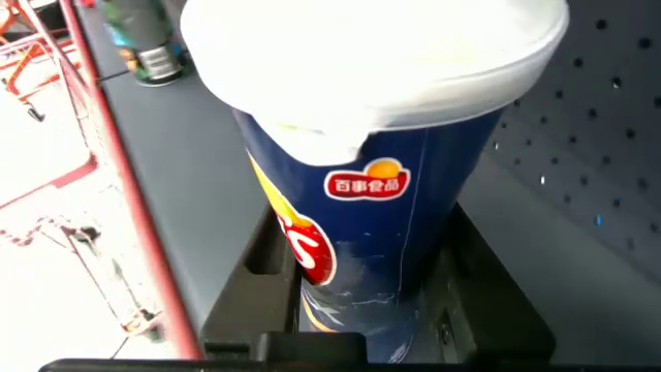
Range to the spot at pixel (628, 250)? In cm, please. 25.5 centimeters, roughly.
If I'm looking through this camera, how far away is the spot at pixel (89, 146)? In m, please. Somewhere near 0.640 meters.
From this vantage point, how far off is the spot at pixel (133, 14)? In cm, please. Looks like 33.3 centimeters.
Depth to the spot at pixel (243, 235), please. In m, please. The depth is 0.275 meters.
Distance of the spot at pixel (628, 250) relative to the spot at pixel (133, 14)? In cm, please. About 47.6 centimeters.
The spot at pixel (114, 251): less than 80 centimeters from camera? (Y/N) N
